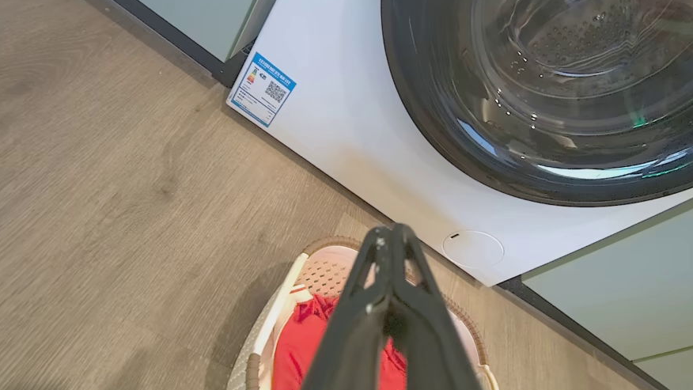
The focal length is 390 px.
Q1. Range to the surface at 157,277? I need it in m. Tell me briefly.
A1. Roughly 0.49 m.

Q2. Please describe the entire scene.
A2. A dark gripper extends over a basket holding red fabric on a wood-look floor. Behind it stands a white front-loading washing machine with a dark round door and a blue and white label. Pale green panels are visible on either side of the machine.

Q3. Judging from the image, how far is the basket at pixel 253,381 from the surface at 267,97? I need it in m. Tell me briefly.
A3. It comes to 0.40 m.

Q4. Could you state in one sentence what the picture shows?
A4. The picture shows a dark gripper above a basket containing red fabric, in front of a white front-loading washing machine.

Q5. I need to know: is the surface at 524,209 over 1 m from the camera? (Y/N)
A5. N

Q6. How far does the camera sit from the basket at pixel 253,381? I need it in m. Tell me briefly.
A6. The basket at pixel 253,381 sits about 0.35 m away.

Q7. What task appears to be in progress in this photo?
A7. The gripper appears to be handling laundry near a washing machine.

